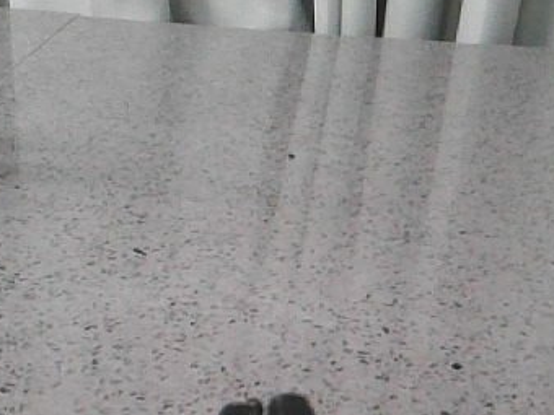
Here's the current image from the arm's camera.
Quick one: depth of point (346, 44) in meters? Maybe 0.60 m.
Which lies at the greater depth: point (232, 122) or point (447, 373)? That would be point (232, 122).
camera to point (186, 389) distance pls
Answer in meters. Roughly 0.24 m from the viewpoint.
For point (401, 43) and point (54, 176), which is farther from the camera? point (401, 43)
